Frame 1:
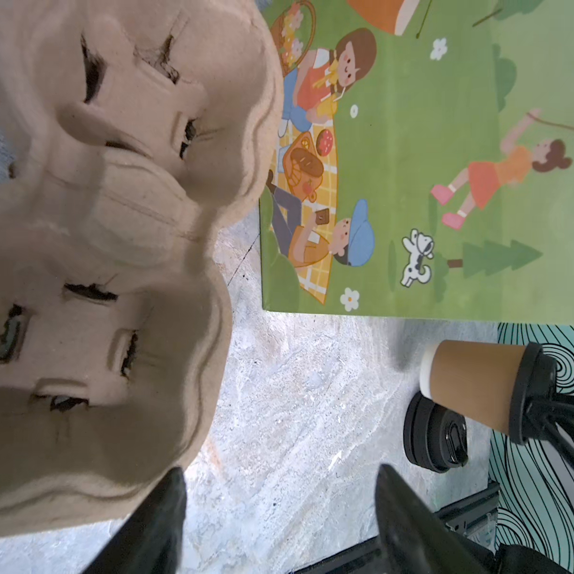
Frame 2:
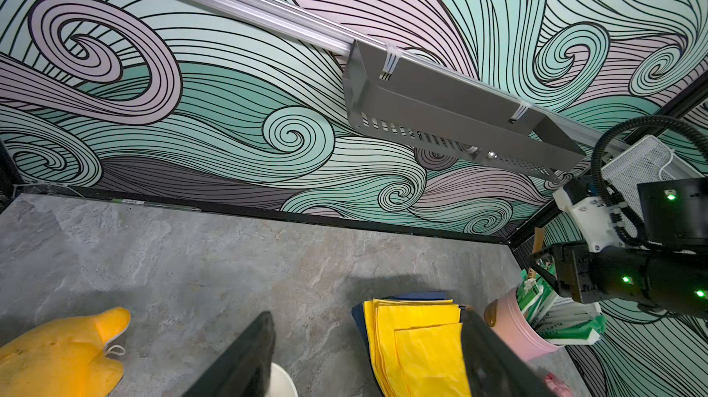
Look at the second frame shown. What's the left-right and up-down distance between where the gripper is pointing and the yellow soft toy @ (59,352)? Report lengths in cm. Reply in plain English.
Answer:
32.9 centimetres left and 20.1 centimetres down in the end effector's frame.
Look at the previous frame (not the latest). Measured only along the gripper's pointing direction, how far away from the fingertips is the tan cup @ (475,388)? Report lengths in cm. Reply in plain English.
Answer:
About 17.3 centimetres along the axis.
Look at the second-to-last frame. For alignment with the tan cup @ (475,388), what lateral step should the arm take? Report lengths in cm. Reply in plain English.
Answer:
Looks like 18.7 centimetres right.
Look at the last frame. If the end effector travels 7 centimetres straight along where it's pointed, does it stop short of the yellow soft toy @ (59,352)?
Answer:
yes
